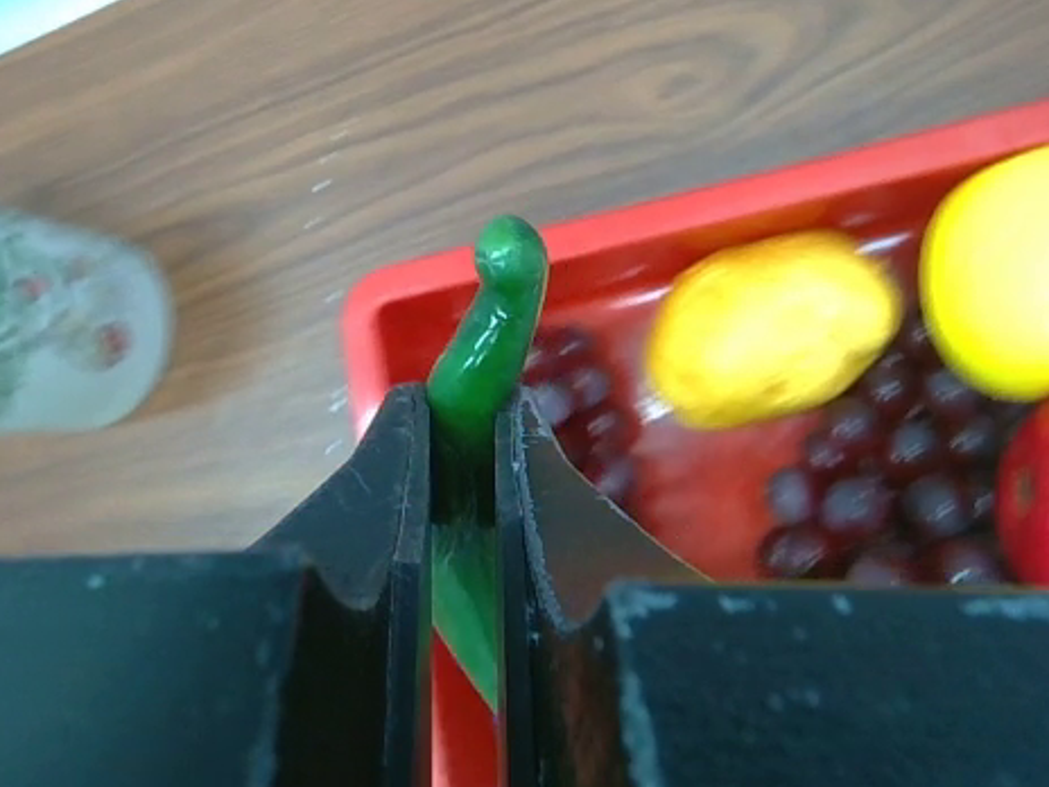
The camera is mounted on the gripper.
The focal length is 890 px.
**Question:** What's the minimum gripper opening that fits around the yellow fruit at (769,326)? Roughly is fine.
**Answer:** about 0.06 m

**Question:** Could you tell me how long the yellow fruit at (769,326) is in the real world? Roughly is fine.
**Answer:** about 0.09 m

